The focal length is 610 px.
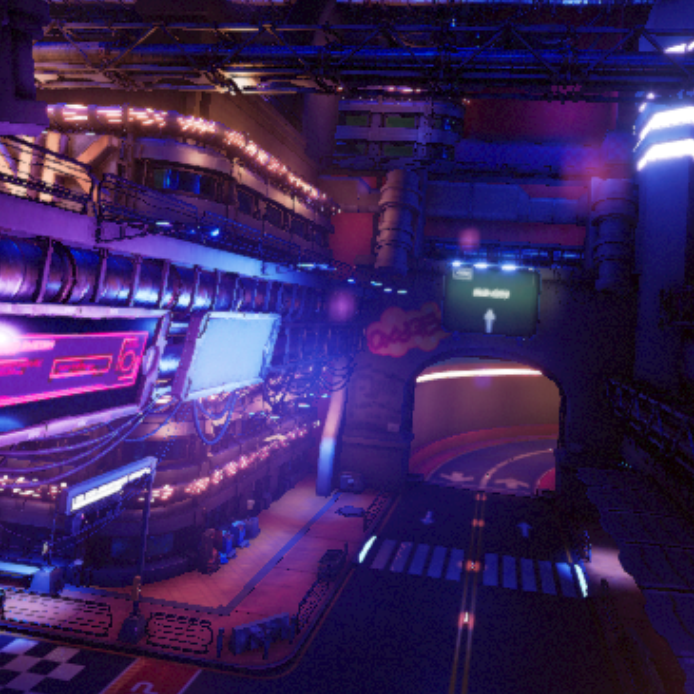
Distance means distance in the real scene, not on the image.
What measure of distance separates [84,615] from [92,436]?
763 centimetres

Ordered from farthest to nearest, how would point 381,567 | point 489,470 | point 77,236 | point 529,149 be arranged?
point 489,470
point 529,149
point 381,567
point 77,236

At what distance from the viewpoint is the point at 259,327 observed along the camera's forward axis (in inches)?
1028

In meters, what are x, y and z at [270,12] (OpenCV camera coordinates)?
(-8.01, -35.76, 61.92)

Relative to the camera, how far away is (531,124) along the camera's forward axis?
185ft

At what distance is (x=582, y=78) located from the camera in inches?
851

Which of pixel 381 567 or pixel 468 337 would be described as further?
pixel 468 337

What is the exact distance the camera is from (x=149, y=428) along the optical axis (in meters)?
31.9

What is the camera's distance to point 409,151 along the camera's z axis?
59.2 meters

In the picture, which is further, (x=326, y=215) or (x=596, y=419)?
(x=326, y=215)

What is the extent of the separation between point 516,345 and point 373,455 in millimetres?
14438

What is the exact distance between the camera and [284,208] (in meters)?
42.0

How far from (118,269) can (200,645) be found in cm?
1716

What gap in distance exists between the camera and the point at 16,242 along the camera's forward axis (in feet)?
47.2

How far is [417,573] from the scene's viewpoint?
35532 millimetres

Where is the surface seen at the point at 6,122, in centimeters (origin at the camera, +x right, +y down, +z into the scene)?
(-657, -445, 1220)

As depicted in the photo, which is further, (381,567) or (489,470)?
(489,470)

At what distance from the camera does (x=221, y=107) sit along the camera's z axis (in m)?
34.7

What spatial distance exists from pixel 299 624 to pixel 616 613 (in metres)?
14.4

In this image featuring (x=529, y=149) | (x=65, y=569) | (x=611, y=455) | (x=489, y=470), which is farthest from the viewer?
(x=489, y=470)

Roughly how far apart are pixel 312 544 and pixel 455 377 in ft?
112

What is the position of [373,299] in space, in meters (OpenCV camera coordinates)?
(2.31, -4.02, 48.48)

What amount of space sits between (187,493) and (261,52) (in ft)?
70.8
